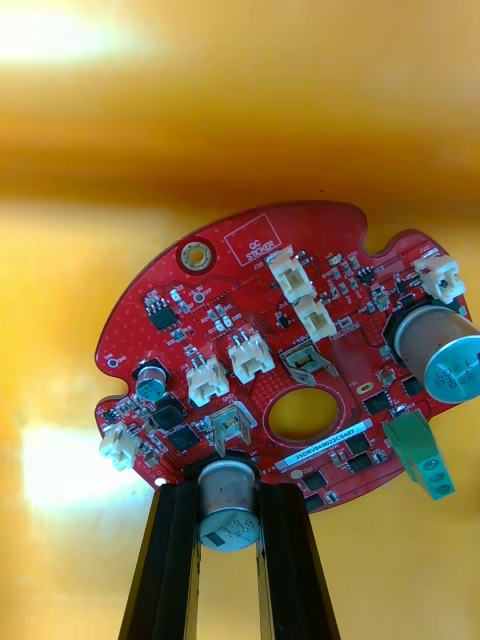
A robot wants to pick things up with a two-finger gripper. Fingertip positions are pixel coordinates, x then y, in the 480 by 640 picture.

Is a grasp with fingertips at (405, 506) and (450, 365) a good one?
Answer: No

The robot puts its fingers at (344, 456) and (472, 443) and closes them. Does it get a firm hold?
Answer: Yes

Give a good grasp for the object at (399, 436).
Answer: [[349, 460], [469, 426]]

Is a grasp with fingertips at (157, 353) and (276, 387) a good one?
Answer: No

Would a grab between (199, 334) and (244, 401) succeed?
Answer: Yes

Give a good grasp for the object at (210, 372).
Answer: [[194, 327], [251, 405]]

